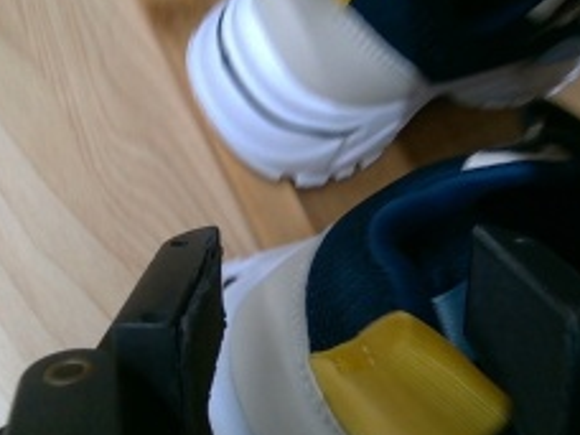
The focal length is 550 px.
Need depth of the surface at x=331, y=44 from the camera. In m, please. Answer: The camera is 0.17 m from the surface at x=331, y=44.
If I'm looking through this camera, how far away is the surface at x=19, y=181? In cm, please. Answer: The camera is 20 cm from the surface at x=19, y=181.
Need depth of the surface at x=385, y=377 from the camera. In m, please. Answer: Depth: 0.09 m.
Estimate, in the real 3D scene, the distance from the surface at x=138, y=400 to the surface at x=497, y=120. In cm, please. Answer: I get 23 cm.
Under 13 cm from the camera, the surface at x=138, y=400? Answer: yes
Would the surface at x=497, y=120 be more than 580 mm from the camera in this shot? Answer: no
